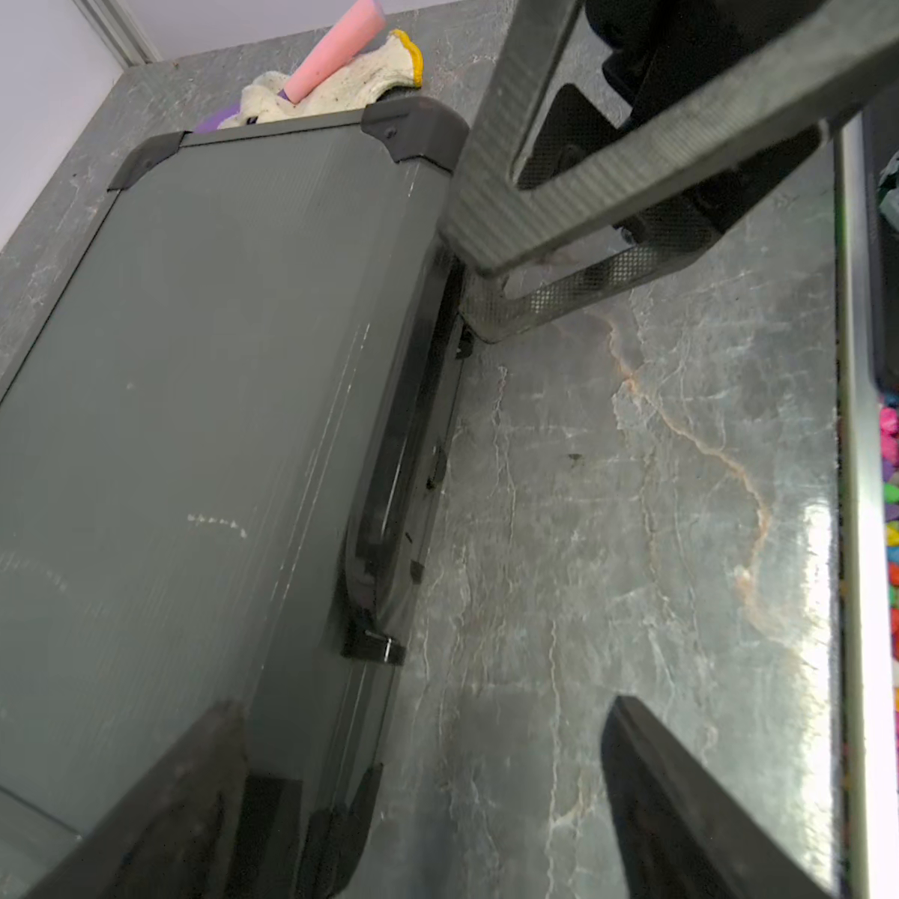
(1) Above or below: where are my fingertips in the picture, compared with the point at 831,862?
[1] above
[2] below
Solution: [1]
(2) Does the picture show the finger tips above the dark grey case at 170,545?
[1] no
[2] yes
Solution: [1]
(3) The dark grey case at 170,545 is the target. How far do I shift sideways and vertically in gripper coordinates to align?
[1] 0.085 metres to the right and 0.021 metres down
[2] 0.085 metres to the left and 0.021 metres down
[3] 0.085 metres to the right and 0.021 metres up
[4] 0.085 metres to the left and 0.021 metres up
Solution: [2]
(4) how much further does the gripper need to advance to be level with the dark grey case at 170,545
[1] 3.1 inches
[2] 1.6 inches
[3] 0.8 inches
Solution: [1]
